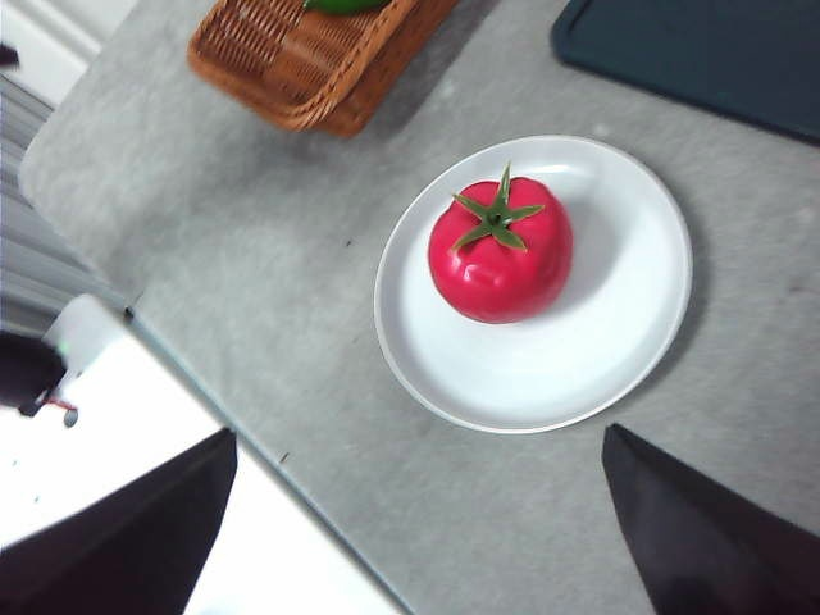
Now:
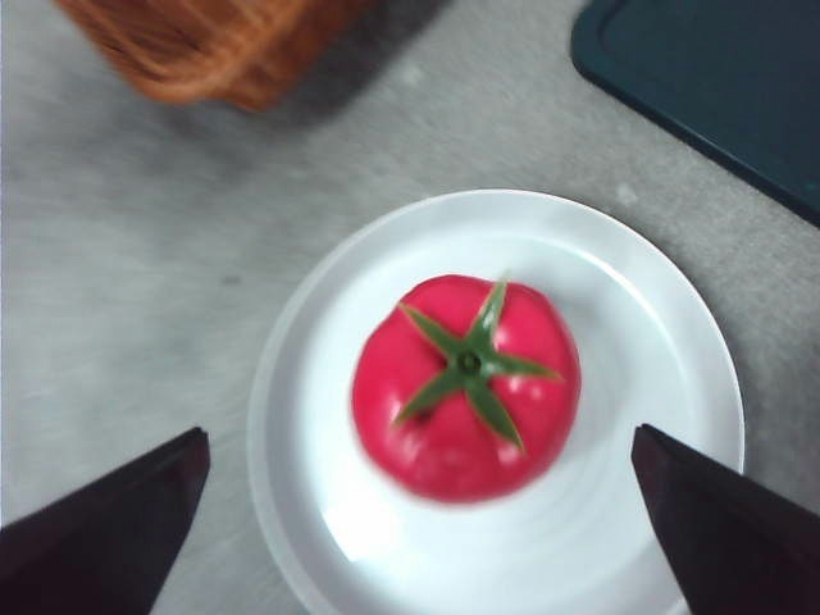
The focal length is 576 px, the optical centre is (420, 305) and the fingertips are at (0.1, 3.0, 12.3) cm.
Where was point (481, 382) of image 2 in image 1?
[502, 227]
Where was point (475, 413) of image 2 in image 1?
[499, 242]
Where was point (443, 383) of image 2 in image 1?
[479, 231]
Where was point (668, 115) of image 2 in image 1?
[622, 72]
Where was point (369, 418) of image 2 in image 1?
[440, 263]
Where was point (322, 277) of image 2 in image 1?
[408, 215]
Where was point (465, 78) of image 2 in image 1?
[485, 84]
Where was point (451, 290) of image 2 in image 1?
[481, 186]
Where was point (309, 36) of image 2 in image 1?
[376, 75]
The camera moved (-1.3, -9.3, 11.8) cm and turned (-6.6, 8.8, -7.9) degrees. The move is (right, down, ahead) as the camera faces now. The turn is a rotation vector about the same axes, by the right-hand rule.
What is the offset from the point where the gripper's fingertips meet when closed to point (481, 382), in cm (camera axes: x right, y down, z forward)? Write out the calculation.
Same point in image 1: (502, 227)
Lens distortion: small
Corrected for the turn = (502, 227) rotated by (6.6, -8.8, 7.9) degrees = (429, 166)
Parallax in y = 166 - 382 = -216 px
Pixels from centre = 166 - 305 = -139 px
Depth = (focal length * move down - pixels from centre * move ahead) / parallax = (576 * (-9.3) - (-139) * 11.8) / (-216) = (-5356.8 - (-1640.2)) / (-216) = -3716.6 / (-216) = 17.2 cm
Right of the camera = (x - centre x) * depth / focal length = (481 - 420) * 17.2 / 576 = 1.8 cm
Down from the camera = (y - centre y) * depth / focal length = (382 - 305) * 17.2 / 576 = 2.3 cm
Offset = (right, down, depth) - fingertips = (1.8, 2.3, 17.2) - (0.1, 3.0, 12.3) = (1.7, -0.7, 4.9) cm
Is that point where the fingertips would close? no
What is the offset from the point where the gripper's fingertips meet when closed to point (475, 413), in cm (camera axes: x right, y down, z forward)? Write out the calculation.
Same point in image 1: (499, 242)
Lens distortion: small
Corrected for the turn = (499, 242) rotated by (6.6, -8.8, 7.9) degrees = (423, 180)
Parallax in y = 180 - 413 = -233 px
Pixels from centre = 180 - 305 = -125 px
Depth = (focal length * move down - pixels from centre * move ahead) / parallax = (576 * (-9.3) - (-125) * 11.8) / (-233) = (-5356.8 - (-1475)) / (-233) = -3881.8 / (-233) = 16.7 cm
Right of the camera = (x - centre x) * depth / focal length = (475 - 420) * 16.7 / 576 = 1.6 cm
Down from the camera = (y - centre y) * depth / focal length = (413 - 305) * 16.7 / 576 = 3.1 cm
Offset = (right, down, depth) - fingertips = (1.6, 3.1, 16.7) - (0.1, 3.0, 12.3) = (1.5, 0.1, 4.4) cm
Is that point where the fingertips would close? no
